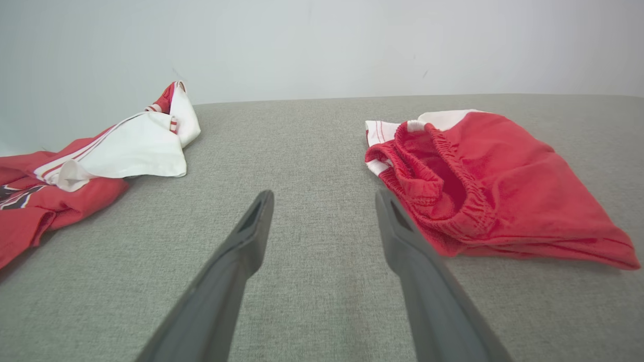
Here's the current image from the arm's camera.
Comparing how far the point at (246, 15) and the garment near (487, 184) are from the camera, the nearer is the garment near (487, 184).
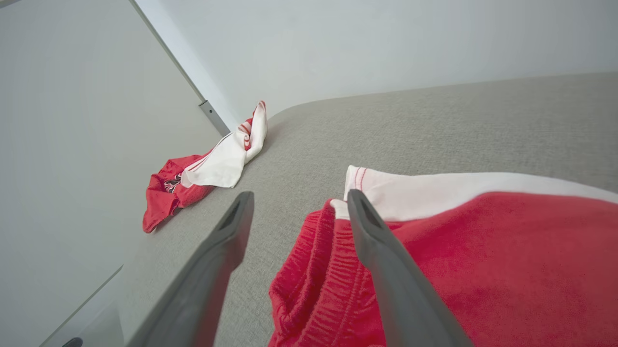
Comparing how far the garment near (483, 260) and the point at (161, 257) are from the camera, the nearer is the garment near (483, 260).
